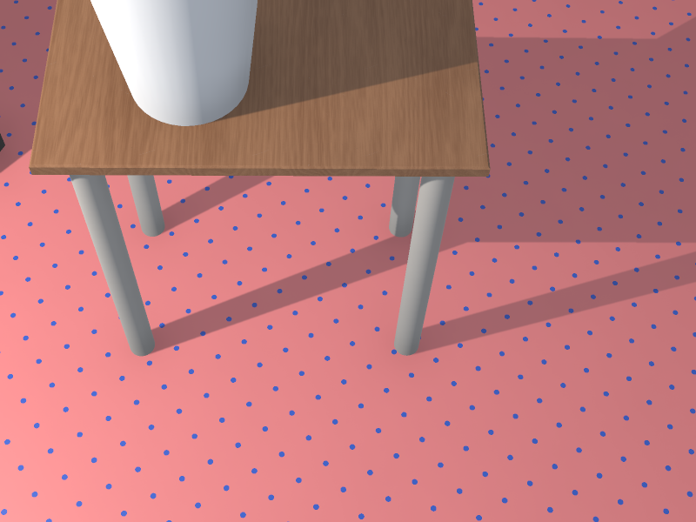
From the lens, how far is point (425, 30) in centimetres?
52.7

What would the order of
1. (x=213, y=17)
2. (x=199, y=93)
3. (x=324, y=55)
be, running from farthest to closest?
(x=324, y=55)
(x=199, y=93)
(x=213, y=17)

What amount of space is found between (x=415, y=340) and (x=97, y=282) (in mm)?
218

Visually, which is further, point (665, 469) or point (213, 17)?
point (665, 469)

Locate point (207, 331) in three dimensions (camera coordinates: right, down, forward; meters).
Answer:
(-0.092, 0.046, 0.676)

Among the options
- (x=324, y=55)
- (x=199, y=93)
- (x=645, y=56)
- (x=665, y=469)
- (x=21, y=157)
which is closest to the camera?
(x=199, y=93)

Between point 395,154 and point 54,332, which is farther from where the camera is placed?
point 54,332

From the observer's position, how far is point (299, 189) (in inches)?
28.92

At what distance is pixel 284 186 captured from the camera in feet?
2.413

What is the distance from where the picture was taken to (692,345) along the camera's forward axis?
0.682 metres

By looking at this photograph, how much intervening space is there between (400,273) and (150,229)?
0.174 meters

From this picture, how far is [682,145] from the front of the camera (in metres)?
0.765

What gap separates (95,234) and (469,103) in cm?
20.4

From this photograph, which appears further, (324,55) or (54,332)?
(54,332)

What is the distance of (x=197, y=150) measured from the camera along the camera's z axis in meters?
0.484

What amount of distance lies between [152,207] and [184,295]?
0.062 metres

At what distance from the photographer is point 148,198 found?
671 millimetres

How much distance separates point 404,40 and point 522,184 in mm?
248

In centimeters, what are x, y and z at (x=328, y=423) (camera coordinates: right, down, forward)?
(-1.2, 10.2, 64.6)

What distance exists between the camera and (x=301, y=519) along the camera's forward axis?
615mm

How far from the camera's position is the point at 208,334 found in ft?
2.213

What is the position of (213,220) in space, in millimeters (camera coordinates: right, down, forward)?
(-94, -28, 719)

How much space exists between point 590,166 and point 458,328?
17.0cm
